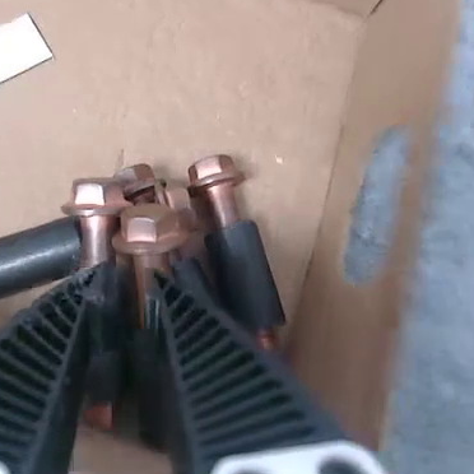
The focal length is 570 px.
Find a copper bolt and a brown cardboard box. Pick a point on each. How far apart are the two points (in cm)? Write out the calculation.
Copper bolt: pixel (214, 173), depth ~ 18.7 cm
Brown cardboard box: pixel (265, 21), depth ~ 22.4 cm
Offset across the image ~ 6.5 cm
Depth offset = 22.4 - 18.7 = 3.7 cm
Distance = sqrt(offset across the image**2 + depth offset**2) = sqrt(6.5**2 + 3.7**2) = 7.5 cm
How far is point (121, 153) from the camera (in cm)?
20.3
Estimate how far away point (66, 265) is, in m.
0.173
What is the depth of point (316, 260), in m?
0.195
